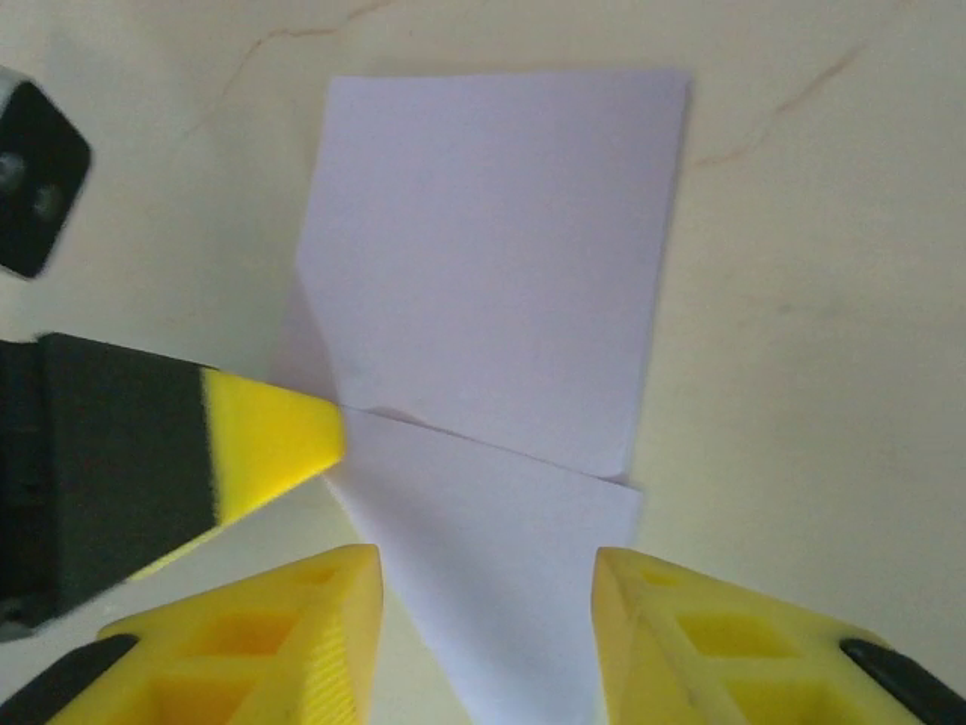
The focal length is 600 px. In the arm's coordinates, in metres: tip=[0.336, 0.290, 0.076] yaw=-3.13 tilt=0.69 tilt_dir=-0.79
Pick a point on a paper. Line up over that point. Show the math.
Paper: pixel (488, 535)
Spot straight below the gripper: (614, 499)
Gap right in the image ≈ -0.037 m
Gap up in the image ≈ -0.015 m
Image right, in the arm's axes = (cos(yaw), sin(yaw)) = (cos(-3.13), sin(-3.13)) = (-1.000, -0.012)
Image up, in the arm's axes = (-sin(yaw), cos(yaw)) = (0.012, -1.000)
Move = gap right × image right + gap up × image up = -0.037 × (-1.000, -0.012) + (-0.015) × (0.012, -1.000) = (0.037, 0.015) m
New position = tip + move = (0.336, 0.290) + (0.037, 0.015) = (0.373, 0.305) m
Distance to move = √(0.037² + 0.015²) = 0.040 m
Lined up before the move (within 0.02 m)? 0.040 ≥ 0.02, so no
